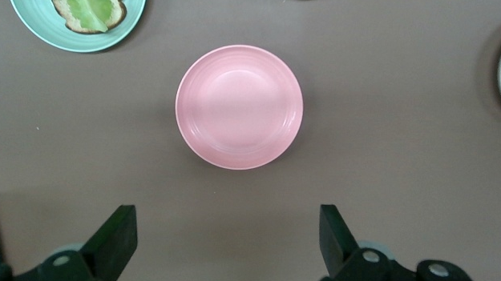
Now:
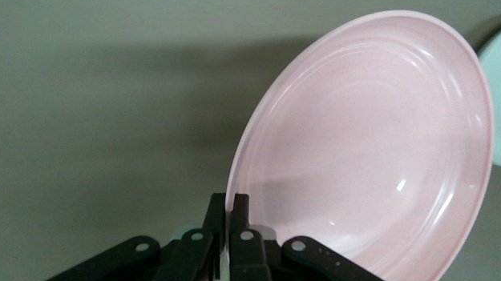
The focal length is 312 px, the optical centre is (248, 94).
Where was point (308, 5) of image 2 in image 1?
[380, 15]
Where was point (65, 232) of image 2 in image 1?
[218, 175]
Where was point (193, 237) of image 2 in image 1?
on the gripper
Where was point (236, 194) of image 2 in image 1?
on the gripper
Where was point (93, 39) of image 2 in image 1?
[246, 42]
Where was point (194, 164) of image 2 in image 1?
[305, 126]
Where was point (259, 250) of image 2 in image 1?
on the gripper
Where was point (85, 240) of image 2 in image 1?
[230, 181]
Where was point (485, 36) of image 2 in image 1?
out of view
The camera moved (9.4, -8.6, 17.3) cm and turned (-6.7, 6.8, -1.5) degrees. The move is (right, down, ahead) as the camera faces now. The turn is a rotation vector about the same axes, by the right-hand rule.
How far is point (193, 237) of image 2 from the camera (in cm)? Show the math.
Match in image 1: it moves with the camera, so can't triangulate
Depth ≈ 11.6 cm
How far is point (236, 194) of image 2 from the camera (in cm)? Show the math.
Match in image 1: it moves with the camera, so can't triangulate
Depth ≈ 15.7 cm
